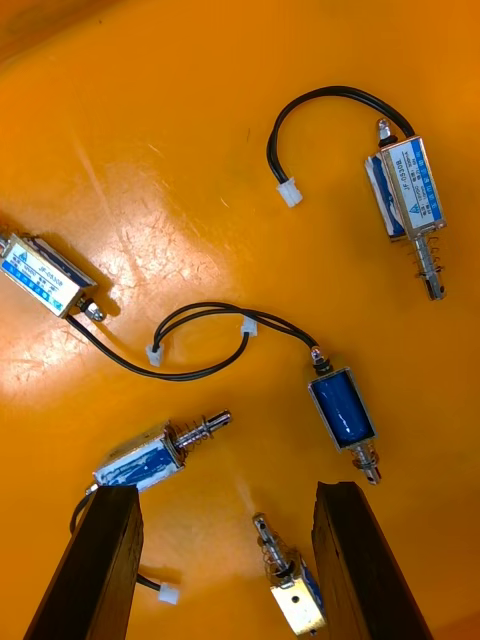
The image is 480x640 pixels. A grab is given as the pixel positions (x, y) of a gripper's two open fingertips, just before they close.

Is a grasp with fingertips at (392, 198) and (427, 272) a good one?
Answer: No

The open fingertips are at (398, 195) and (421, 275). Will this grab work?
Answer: No

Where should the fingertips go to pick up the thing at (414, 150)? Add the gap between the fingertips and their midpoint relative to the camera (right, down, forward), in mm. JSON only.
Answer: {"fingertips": [[355, 243], [458, 207]], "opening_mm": 37, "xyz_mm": [61, -29, 135]}

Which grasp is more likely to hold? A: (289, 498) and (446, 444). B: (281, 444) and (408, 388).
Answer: B

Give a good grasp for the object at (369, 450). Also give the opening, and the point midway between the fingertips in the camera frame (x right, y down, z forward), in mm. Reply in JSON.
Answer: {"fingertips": [[296, 437], [391, 394]], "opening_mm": 38, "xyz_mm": [42, 39, 145]}

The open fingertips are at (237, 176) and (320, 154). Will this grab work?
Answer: Yes

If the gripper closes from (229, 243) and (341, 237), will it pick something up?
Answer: No

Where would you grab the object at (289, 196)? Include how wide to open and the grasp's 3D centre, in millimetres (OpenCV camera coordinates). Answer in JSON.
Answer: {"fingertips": [[238, 175], [323, 161]], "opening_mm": 29, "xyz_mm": [18, -49, 136]}

